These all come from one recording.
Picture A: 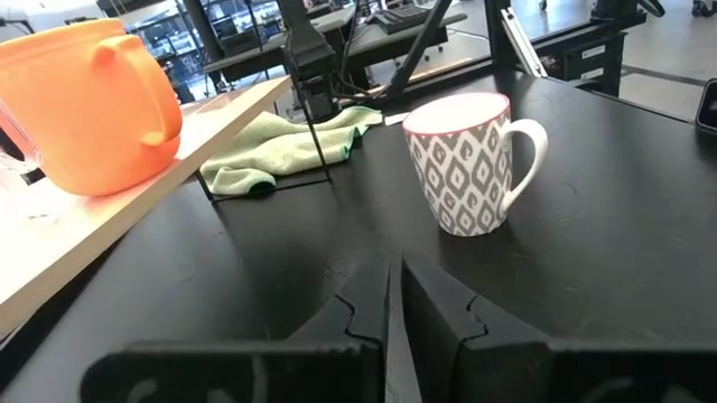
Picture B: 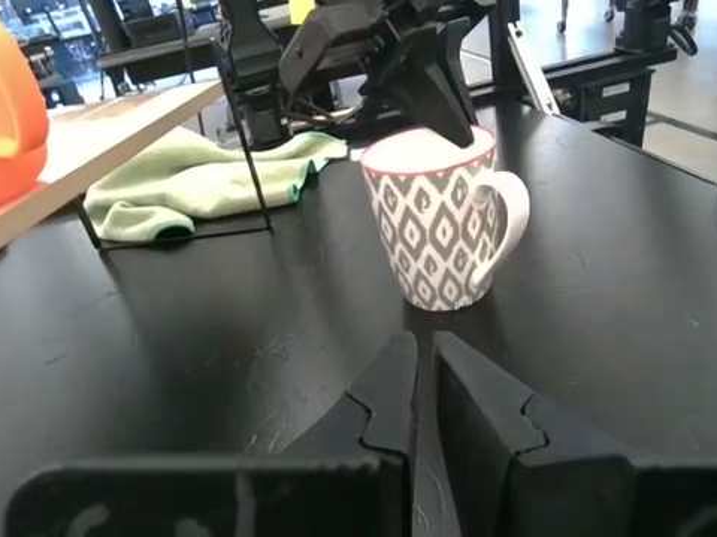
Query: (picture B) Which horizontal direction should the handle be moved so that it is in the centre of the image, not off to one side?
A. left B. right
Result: A
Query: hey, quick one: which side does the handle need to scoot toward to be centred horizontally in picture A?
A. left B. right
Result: A
